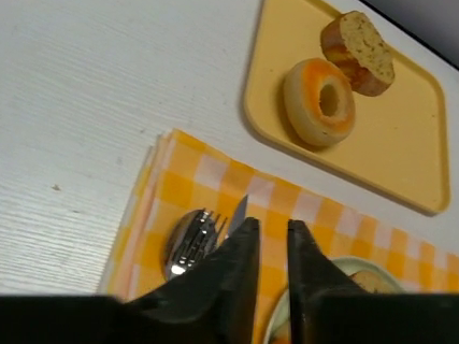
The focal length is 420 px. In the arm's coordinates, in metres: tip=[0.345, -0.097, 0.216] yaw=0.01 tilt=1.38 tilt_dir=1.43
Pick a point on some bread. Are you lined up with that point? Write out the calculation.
Bread: pixel (353, 43)
Where the gripper would land if lowered straight down: (116, 304)
Gap right in the image ≈ 0.207 m
Gap up in the image ≈ 0.317 m
Image right, in the arm's axes = (cos(yaw), sin(yaw)) = (cos(0.01), sin(0.01)) = (1.000, 0.010)
Image up, in the arm's axes = (-sin(yaw), cos(yaw)) = (-0.010, 1.000)
Move = gap right × image right + gap up × image up = 0.207 × (1.000, 0.010) + 0.317 × (-0.010, 1.000) = (0.204, 0.319) m
Goal = tip + move = (0.345, -0.097) + (0.204, 0.319) = (0.549, 0.222) m
Distance to move = √(0.204² + 0.319²) = 0.379 m
Lined up (within 0.02 m)? 0.379 ≥ 0.02, so no
